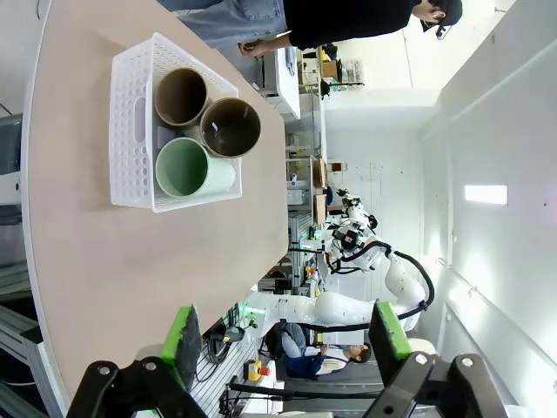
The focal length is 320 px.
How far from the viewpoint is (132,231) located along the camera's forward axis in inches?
17.79

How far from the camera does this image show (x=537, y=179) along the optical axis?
6.566 feet

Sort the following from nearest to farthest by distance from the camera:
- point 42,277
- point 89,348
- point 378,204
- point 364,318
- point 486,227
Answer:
point 42,277
point 89,348
point 364,318
point 486,227
point 378,204

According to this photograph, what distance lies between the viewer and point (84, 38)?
0.32 metres

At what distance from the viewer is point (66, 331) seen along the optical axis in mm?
289

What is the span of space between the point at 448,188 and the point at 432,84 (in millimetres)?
1651

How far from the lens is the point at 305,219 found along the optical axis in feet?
10.60

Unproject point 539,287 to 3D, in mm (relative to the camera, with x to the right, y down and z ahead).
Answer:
(2263, 608, 1928)

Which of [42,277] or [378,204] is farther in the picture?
[378,204]

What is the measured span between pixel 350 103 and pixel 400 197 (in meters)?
1.83

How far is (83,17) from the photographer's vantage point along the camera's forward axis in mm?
311

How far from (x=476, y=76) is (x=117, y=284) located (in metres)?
4.03

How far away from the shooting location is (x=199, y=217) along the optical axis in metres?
0.74

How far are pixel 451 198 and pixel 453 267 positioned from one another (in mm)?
1023

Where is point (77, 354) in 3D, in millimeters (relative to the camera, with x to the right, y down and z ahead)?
(-229, 164, 300)

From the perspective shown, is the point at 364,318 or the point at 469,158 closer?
the point at 364,318

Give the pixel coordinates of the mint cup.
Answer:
[184,168]

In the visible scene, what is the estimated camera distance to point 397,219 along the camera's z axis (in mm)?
5221

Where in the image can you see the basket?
(131,131)
